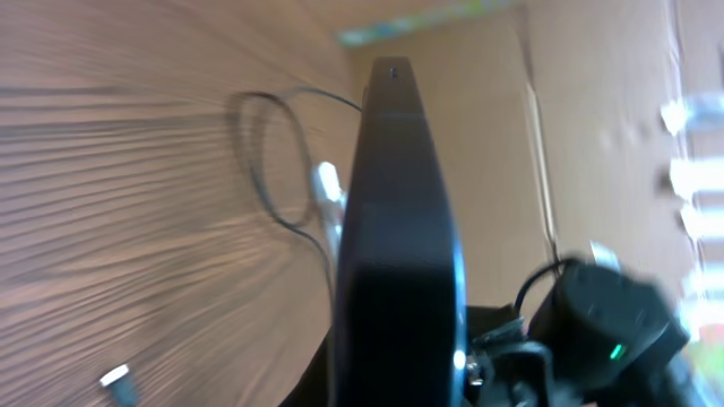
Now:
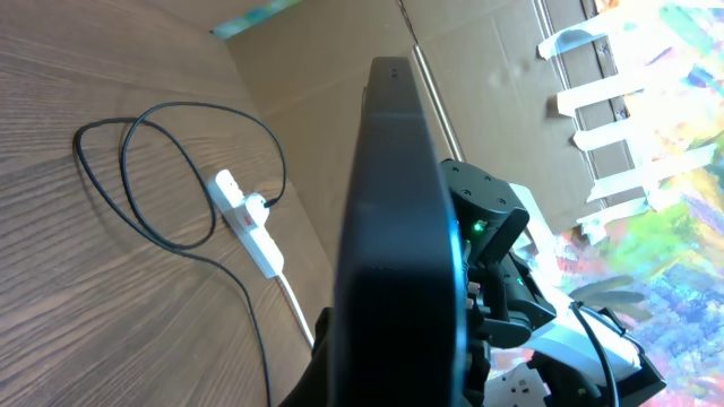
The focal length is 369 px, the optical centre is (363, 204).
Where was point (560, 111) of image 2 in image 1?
[675, 191]
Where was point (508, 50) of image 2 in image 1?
[629, 113]
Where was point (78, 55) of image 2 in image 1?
[248, 30]
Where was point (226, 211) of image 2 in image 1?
[322, 202]
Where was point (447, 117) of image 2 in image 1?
[546, 165]
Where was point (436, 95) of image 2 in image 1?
[539, 142]
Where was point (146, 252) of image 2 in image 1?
[260, 219]
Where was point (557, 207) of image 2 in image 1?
hidden
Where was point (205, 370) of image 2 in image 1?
[281, 347]
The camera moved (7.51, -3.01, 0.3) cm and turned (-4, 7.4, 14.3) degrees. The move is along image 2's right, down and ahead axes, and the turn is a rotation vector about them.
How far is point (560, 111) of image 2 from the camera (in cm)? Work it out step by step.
Match in image 1: (675, 191)
Lens distortion: small
Without the rotation = (675, 191) rotated by (4, -7.4, -14.3) degrees = (590, 103)
Parallax in x = 590 - 560 = 30 px
Pixels from centre = 590 - 363 = 227 px
Depth = (focal length × move right - pixels from centre × move ahead) / parallax = (369 × 7.51 - 227 × 0.3) / 30 = (2771.19 - 68.1) / 30 = 2703.09 / 30 = 90.1 cm
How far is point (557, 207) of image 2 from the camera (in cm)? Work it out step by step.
Match in image 1: hidden, so can't triangulate
Depth by eye ≈ 97.5 cm
